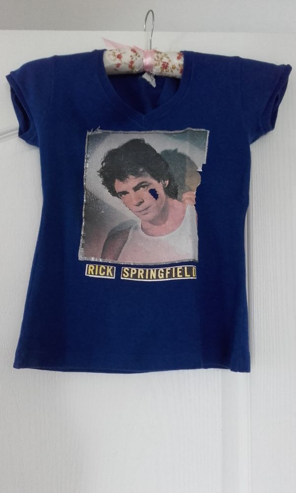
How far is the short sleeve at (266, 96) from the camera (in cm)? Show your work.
Edge pixels: (262, 61), (250, 144)
Actual size ≈ 15.9 cm
Apparent size = √((262 − 250)² + (144 − 61)²) = 84 px
Focal length ≈ 410 px
Distance = focal length × actual size / apparent size = 410 × 15.9 / 84 = 77.6 cm
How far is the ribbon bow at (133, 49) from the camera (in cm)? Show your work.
Edge pixels: (105, 44), (153, 56)
Actual size ≈ 9.3 cm
Apparent size = √((153 − 105)² + (56 − 44)²) = 49 px
Distance = focal length × actual size / apparent size = 410 × 9.3 / 49 = 77.8 cm
